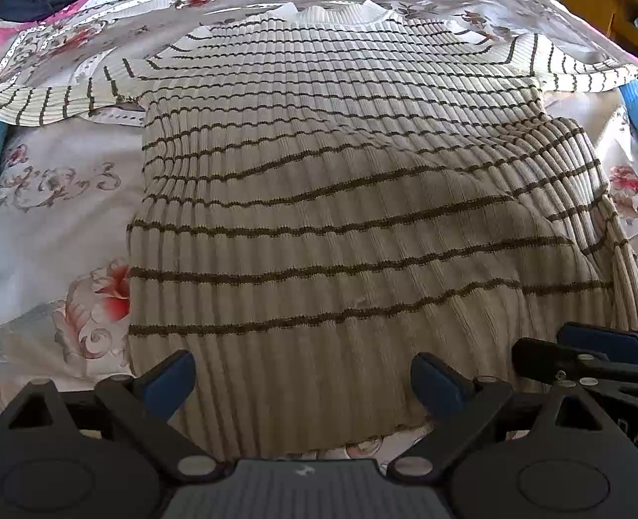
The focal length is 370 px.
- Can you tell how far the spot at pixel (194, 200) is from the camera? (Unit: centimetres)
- 21.8 centimetres
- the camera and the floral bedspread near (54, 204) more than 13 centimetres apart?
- yes
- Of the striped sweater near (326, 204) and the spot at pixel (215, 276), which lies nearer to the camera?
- the spot at pixel (215, 276)
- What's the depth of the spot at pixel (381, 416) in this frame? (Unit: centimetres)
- 15.3 centimetres
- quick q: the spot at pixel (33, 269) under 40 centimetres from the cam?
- yes
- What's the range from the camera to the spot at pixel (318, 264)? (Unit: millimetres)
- 195 millimetres
